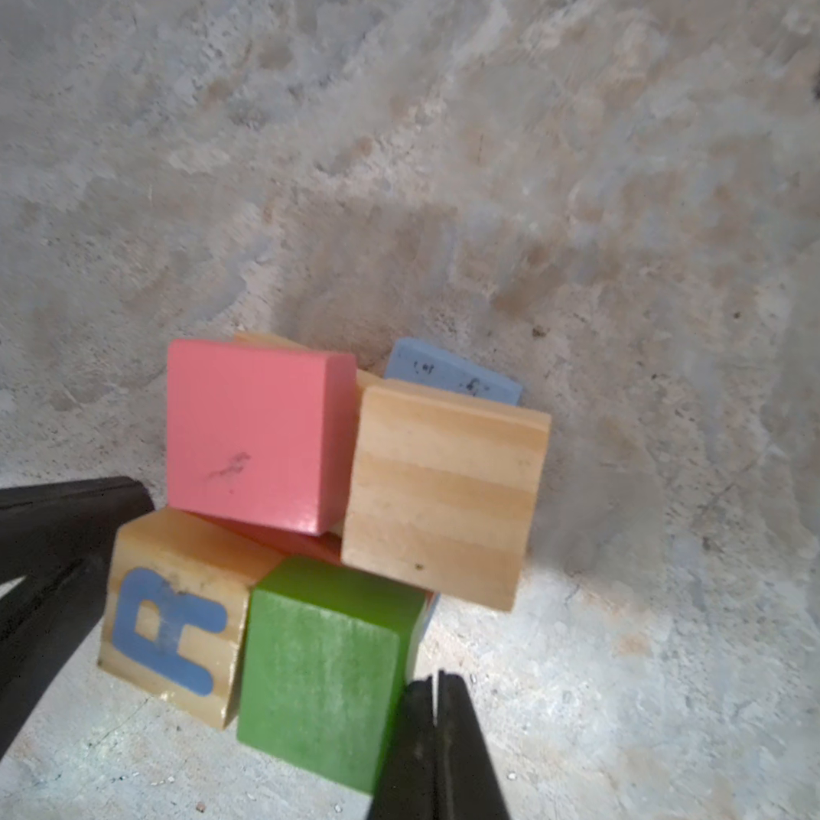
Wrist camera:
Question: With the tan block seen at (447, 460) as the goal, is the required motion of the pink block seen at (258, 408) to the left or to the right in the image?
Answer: Right

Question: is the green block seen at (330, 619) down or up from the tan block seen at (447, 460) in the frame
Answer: Down

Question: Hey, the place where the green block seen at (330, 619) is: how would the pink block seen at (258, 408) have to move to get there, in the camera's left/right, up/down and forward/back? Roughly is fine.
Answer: 0.01 metres right, 0.03 metres down, 0.00 metres forward

